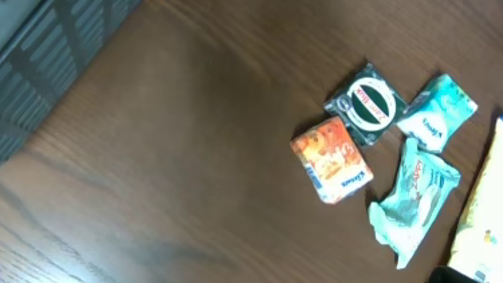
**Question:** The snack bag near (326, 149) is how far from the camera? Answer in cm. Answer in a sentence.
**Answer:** The range from the camera to the snack bag near (326, 149) is 43.0cm.

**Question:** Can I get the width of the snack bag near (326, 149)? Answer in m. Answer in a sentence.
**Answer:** The real-world width of the snack bag near (326, 149) is close to 0.054m.

